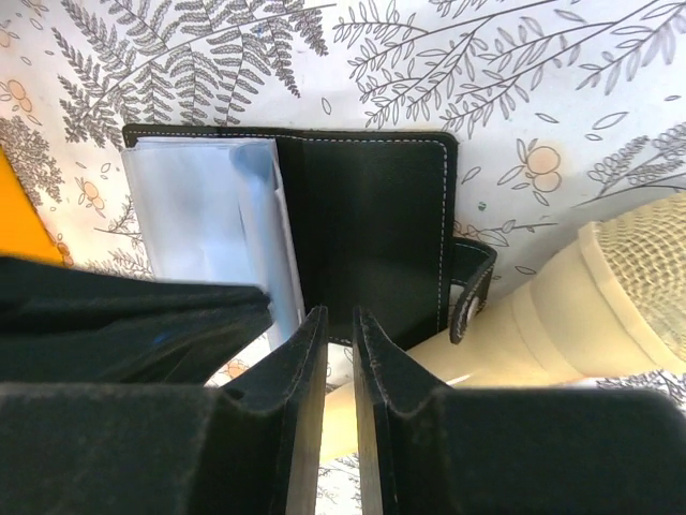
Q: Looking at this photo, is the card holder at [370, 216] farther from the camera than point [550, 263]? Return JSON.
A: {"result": true}
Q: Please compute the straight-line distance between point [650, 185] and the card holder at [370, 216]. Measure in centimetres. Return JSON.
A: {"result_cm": 9.6}
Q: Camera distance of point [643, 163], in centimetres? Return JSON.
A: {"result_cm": 13.3}
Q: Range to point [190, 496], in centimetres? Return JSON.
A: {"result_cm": 3.1}
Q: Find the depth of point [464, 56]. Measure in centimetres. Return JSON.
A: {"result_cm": 13.7}
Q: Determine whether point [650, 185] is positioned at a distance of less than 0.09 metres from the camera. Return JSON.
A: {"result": false}
